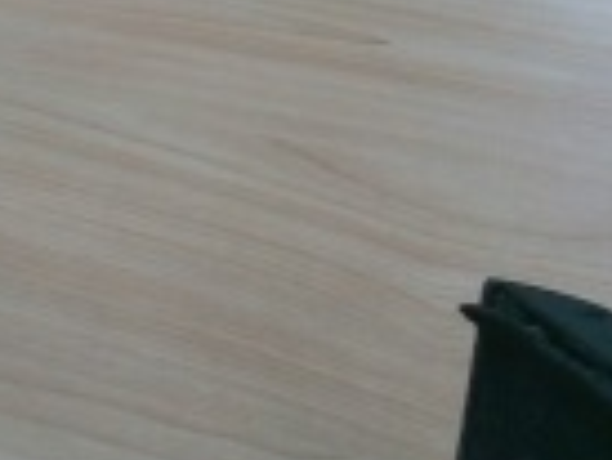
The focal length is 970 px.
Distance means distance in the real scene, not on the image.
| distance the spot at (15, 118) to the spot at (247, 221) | 0.074 metres |
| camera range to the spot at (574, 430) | 0.087 metres |
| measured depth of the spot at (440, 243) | 0.263 metres |
